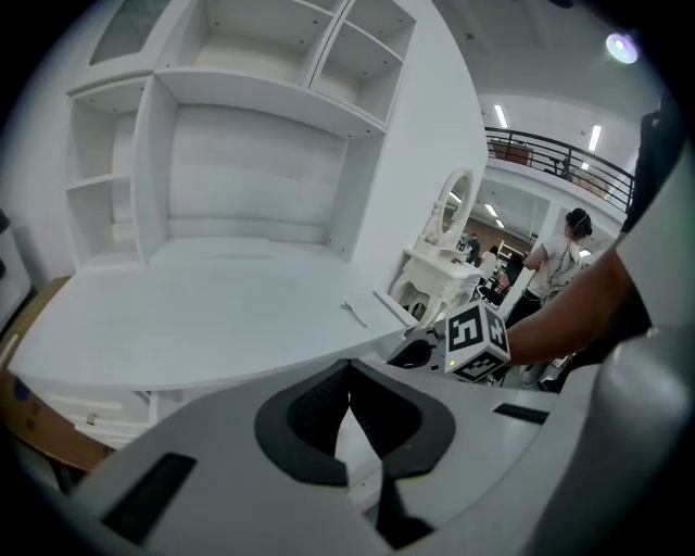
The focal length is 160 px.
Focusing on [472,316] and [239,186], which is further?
[239,186]

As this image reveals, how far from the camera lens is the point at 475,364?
153mm

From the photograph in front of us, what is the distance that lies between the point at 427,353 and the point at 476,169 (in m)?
2.015

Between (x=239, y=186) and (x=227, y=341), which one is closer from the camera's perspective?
(x=227, y=341)

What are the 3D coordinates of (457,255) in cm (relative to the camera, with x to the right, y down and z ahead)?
(112.6, -24.1, 146.4)

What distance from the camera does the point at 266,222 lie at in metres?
0.626

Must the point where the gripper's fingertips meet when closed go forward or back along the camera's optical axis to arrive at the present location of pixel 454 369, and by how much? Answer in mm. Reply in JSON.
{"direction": "forward", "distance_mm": 53}

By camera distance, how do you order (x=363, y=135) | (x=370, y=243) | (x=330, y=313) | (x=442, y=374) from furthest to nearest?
1. (x=370, y=243)
2. (x=363, y=135)
3. (x=330, y=313)
4. (x=442, y=374)

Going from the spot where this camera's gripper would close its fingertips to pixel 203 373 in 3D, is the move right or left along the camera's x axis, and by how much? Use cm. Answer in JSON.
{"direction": "left", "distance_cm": 20.8}

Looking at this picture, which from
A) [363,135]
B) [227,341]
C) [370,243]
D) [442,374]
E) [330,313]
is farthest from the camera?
[370,243]

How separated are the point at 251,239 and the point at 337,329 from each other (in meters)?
0.522

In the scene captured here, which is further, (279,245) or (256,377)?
(279,245)

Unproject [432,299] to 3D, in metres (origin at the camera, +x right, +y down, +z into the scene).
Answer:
(0.617, 0.140, 1.086)

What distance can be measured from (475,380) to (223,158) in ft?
2.892

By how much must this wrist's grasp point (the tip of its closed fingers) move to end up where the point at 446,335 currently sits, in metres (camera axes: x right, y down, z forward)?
(0.133, 0.025, 0.093)

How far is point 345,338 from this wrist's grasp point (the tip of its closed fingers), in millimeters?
211

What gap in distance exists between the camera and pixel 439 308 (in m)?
1.191

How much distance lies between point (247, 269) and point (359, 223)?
1.390ft

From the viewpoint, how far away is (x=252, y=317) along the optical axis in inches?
11.33

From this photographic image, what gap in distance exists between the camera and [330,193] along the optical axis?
0.713 m

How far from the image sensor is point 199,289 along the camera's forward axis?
0.979 ft

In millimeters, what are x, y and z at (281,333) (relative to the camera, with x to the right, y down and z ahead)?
(-116, 98, 278)

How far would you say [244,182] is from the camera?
0.514 meters

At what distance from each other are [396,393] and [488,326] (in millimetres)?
168

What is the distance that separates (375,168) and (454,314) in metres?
0.535

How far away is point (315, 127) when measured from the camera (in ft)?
1.701

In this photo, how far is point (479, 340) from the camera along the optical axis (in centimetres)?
15.0
